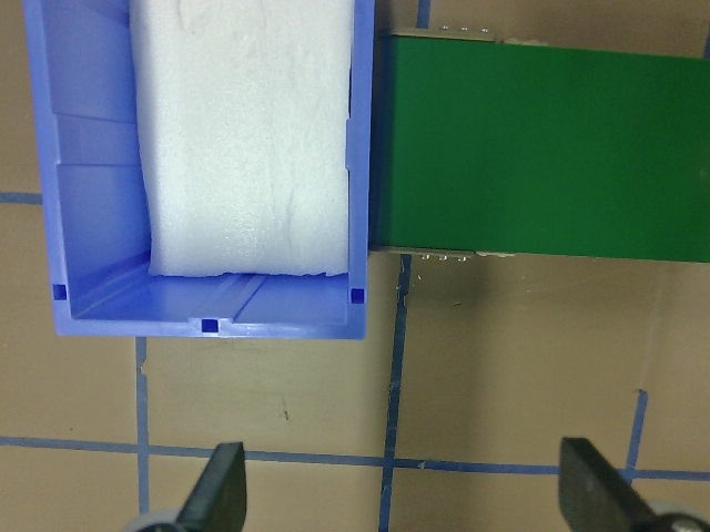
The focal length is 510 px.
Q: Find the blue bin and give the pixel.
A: (67,223)
